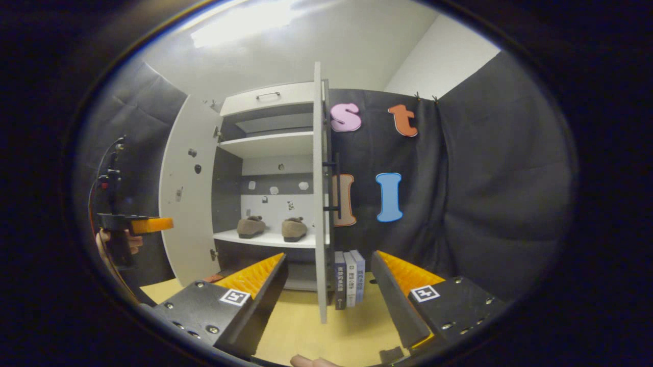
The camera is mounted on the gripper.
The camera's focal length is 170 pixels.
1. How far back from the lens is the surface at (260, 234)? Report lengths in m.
The camera is 0.696 m from the surface at (260, 234).
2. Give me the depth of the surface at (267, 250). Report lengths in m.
0.800 m.
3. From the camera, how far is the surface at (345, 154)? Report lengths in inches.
Looks like 36.6 in.
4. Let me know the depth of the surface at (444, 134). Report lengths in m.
Maybe 0.894 m.
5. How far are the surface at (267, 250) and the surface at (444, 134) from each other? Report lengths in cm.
Around 143.6 cm, point to point.
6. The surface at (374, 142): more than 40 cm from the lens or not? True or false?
true
